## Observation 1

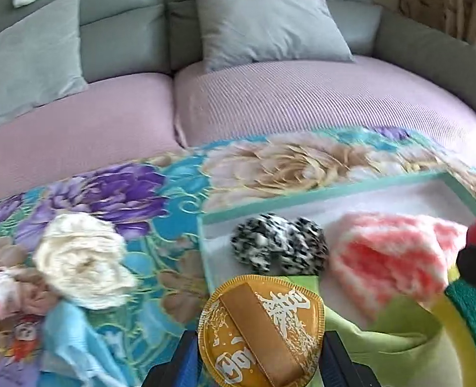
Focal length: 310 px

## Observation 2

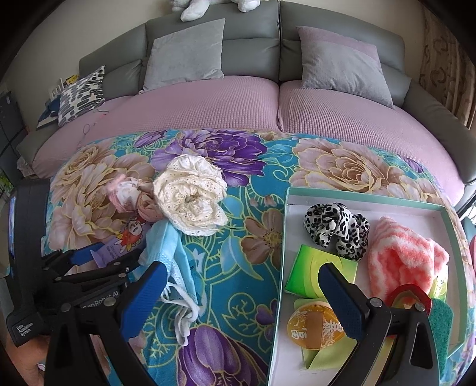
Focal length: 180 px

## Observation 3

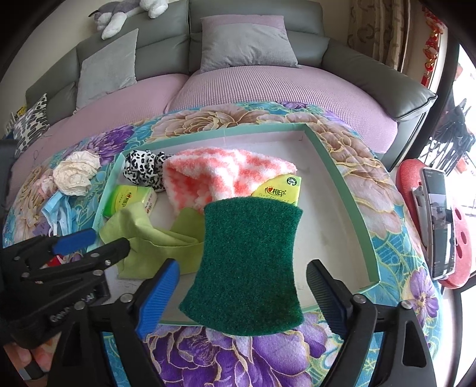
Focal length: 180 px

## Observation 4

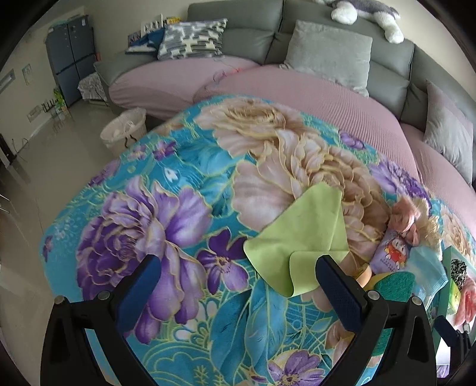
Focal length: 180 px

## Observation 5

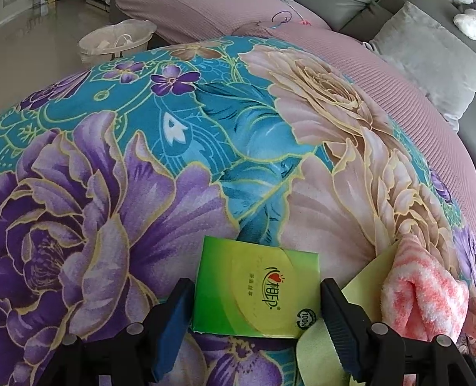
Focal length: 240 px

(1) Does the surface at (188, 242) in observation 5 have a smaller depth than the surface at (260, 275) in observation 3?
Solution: No.
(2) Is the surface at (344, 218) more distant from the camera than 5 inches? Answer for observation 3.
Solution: Yes.
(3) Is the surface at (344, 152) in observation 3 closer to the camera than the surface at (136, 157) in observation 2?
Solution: Yes.
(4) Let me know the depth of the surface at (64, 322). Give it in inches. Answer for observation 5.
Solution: 3.2 inches.
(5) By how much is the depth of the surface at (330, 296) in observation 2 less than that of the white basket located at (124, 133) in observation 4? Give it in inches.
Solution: 22.2 inches.
